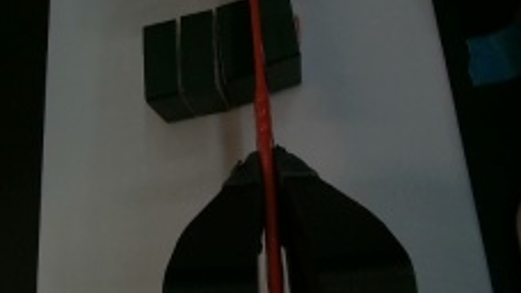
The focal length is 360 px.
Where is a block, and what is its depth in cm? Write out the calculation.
Pixel: (161, 42)
Endpoints: (144, 75), (176, 70)
Apparent span = √((176 − 144)² + (75 − 70)²) = 32 px
Physical span ≈ 2.0 cm
Depth = focal length × physical span ÷ apparent span = 360 × 2.0 ÷ 32 = 22.5 cm
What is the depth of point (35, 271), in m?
0.245
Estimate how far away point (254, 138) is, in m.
0.237
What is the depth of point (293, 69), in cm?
21.8
